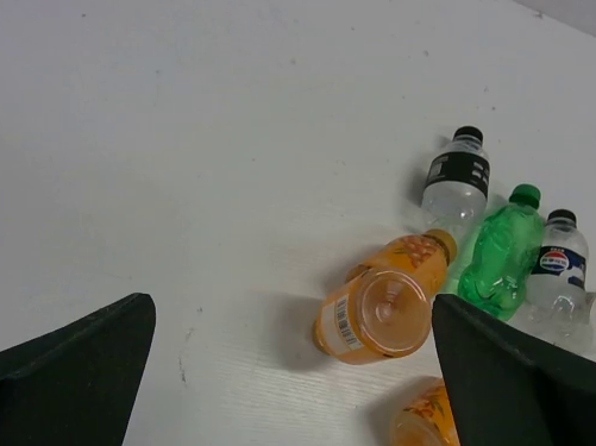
Tell me which of pixel [30, 243] and pixel [494, 143] sits nearer to the lens.
Pixel [30, 243]

Tell me which of pixel [363, 173] and pixel [350, 376] sits nearer to the lens.
Pixel [350, 376]

Tell me which of pixel [79, 193] and pixel [353, 137] sits nearer to the lens.
Pixel [79, 193]

Find the distance between pixel [70, 276] and the camera. No need to be exact.
Approximately 0.36 m

Taking depth into account, what's the distance between pixel [350, 376] and pixel [30, 243]? No need to be exact.
Approximately 0.28 m

If I drew a straight line from pixel [70, 276] to pixel [494, 143], how long would it be? No need to be exact.
Approximately 0.47 m

distance pixel [363, 173] and pixel [353, 137]
No need to be exact.
Approximately 0.04 m

